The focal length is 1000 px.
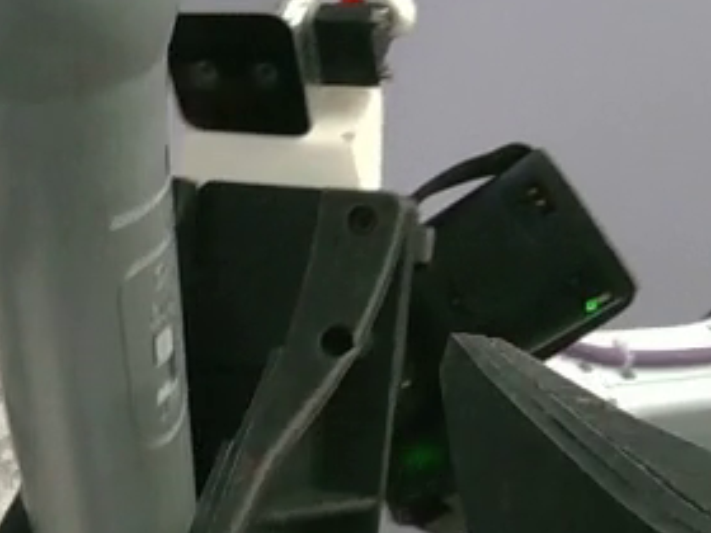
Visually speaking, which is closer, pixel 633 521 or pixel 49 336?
pixel 633 521

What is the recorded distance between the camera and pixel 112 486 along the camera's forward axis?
17.2 centimetres

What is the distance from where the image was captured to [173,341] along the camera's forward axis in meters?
0.169

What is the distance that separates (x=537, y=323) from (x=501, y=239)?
0.028m

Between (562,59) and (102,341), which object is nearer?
(102,341)

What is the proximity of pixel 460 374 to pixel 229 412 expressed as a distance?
12.7 centimetres

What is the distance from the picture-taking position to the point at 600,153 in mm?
838

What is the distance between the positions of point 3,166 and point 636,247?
30.46 inches

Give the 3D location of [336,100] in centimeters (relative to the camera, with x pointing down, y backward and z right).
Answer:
(-4.7, -28.2, -0.6)

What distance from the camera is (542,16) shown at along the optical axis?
0.810 m

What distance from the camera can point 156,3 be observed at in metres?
0.130

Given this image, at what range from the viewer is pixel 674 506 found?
89 millimetres

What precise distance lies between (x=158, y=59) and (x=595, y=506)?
8.2 centimetres

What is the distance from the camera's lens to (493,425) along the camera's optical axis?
5.11 inches

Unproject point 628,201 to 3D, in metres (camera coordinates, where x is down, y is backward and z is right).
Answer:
(-0.053, -0.847, 0.218)

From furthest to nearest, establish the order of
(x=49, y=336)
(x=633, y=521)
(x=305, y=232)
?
1. (x=305, y=232)
2. (x=49, y=336)
3. (x=633, y=521)

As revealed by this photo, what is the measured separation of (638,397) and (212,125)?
244 mm

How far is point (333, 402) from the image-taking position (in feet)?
0.788

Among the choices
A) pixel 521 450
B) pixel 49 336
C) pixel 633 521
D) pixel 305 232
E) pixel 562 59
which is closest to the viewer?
pixel 633 521

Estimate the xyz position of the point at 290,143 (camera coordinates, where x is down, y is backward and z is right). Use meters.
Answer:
(-0.035, -0.281, -0.019)

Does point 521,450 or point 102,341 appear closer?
point 521,450

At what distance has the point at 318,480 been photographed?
0.232 m
